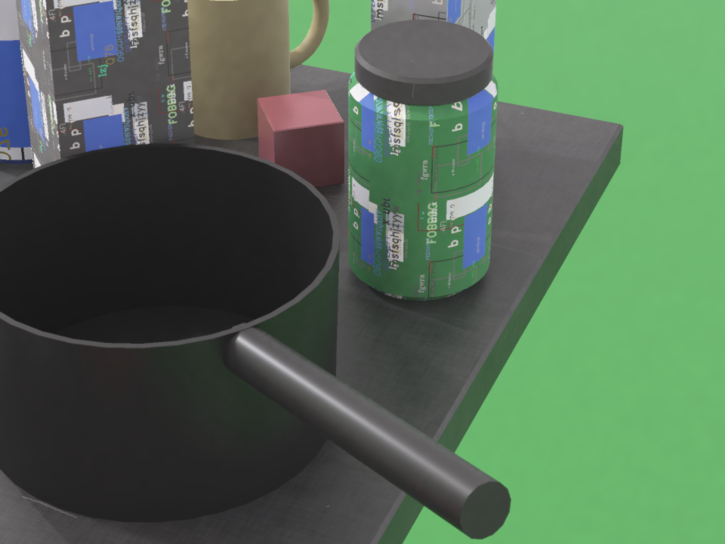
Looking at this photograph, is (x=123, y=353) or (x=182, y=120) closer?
(x=123, y=353)

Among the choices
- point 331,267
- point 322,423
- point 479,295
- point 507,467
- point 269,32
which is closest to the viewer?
point 322,423

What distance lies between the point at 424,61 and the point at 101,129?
0.158 metres

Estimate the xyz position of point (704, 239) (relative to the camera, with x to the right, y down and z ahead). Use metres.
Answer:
(0.458, -0.044, 2.520)

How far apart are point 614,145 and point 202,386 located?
16.18 inches

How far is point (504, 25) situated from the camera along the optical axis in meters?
3.066

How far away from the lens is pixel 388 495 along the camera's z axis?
835 millimetres

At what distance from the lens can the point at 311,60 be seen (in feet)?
9.700

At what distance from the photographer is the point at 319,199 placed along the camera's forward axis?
86.4cm

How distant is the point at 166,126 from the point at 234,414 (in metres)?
0.178

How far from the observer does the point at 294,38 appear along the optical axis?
302.1 centimetres

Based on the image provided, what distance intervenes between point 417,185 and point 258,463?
0.574 ft

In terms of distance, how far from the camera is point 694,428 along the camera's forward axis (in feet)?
7.137

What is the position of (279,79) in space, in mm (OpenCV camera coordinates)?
(-48, -112, 1101)

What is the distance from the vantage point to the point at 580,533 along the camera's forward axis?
6.632ft

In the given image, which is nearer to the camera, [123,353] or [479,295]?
[123,353]

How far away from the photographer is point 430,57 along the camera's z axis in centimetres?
91.1

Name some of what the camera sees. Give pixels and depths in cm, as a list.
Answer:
- pot (197,397): 78.5 cm
